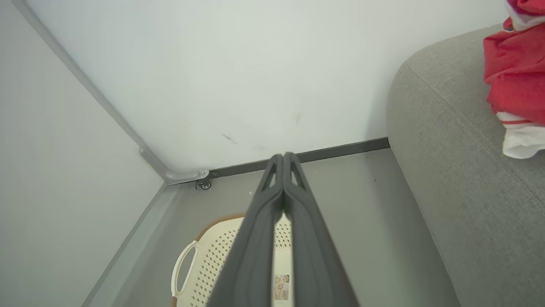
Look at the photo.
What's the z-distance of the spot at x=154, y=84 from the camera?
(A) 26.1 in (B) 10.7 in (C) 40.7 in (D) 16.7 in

A

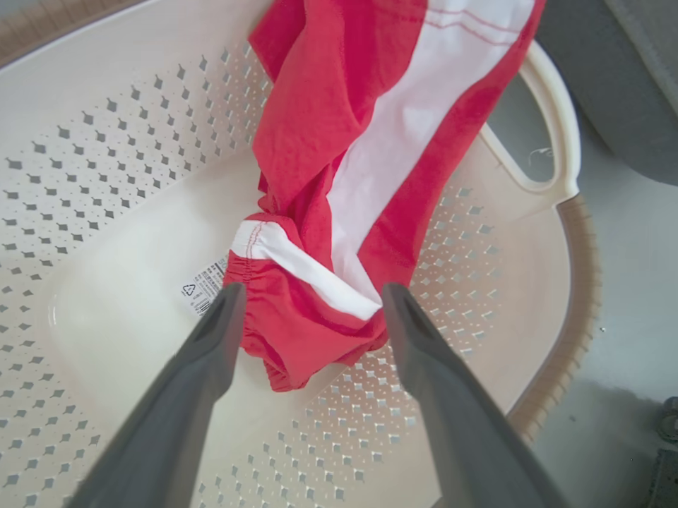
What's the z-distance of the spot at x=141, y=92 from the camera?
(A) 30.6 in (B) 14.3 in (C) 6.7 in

C

